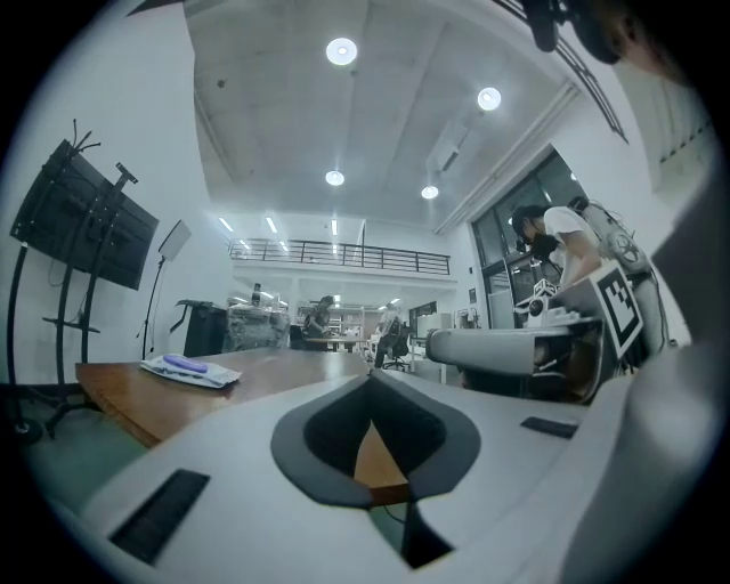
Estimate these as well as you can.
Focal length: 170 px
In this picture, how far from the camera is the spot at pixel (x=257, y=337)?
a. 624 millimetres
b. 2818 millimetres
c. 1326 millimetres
c
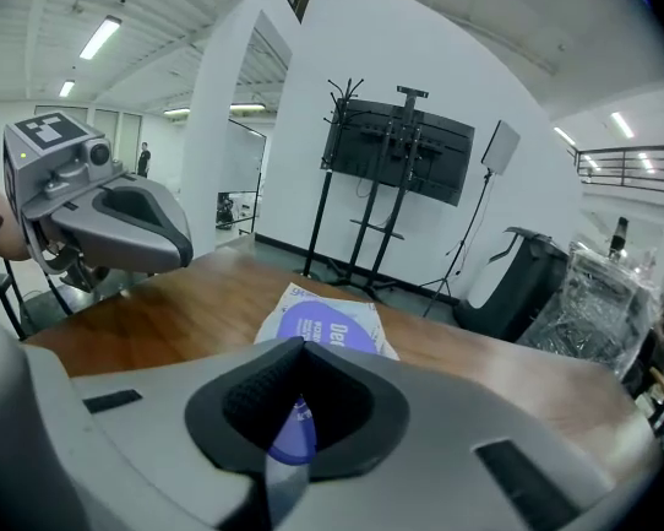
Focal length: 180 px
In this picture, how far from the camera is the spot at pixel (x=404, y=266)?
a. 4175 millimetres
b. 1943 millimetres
b
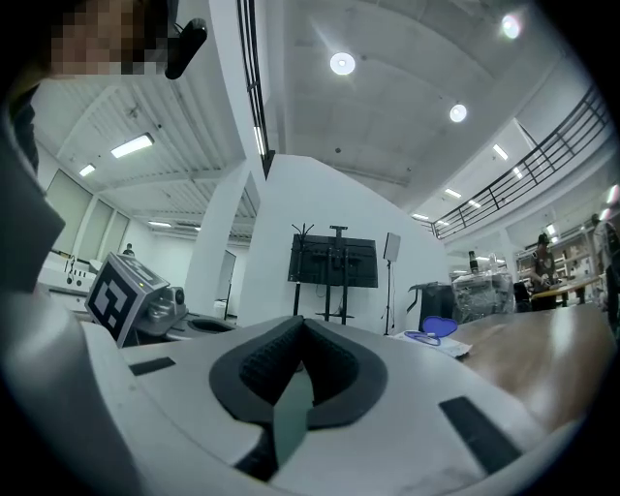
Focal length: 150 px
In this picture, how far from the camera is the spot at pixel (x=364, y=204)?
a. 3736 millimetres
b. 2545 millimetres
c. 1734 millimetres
b
